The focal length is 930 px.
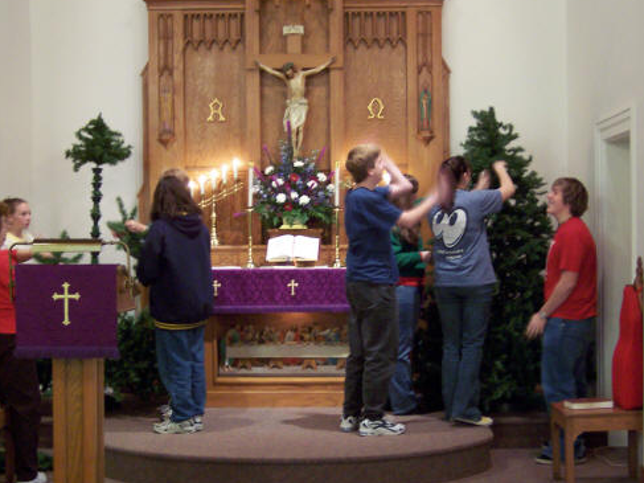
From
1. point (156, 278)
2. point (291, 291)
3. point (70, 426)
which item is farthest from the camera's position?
point (291, 291)

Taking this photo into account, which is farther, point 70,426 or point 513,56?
point 513,56

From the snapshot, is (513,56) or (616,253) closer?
(616,253)

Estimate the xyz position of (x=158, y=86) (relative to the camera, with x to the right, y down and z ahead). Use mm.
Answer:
(-1377, -1299, 7831)

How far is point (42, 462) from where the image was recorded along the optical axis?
232 inches

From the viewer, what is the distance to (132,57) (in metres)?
7.95

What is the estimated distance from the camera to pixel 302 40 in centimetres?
792

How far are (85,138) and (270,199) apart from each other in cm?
150

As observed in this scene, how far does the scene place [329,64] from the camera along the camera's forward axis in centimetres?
781

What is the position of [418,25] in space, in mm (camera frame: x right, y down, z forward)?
(811, -1809, 7802)

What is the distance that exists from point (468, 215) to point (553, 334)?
3.01ft

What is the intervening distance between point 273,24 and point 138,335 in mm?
2971

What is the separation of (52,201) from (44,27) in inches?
58.6

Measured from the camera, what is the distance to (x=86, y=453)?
441cm

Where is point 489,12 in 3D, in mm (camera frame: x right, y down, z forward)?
(1421, -1935, 7853)

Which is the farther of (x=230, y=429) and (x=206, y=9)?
(x=206, y=9)

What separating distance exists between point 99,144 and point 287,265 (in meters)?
1.71

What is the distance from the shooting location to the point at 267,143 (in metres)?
7.95

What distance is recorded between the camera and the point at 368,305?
553 centimetres

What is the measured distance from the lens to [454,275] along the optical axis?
586 cm

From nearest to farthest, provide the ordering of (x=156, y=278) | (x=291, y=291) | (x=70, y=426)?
(x=70, y=426)
(x=156, y=278)
(x=291, y=291)

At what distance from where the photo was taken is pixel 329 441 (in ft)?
18.6

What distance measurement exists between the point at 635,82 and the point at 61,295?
11.9ft
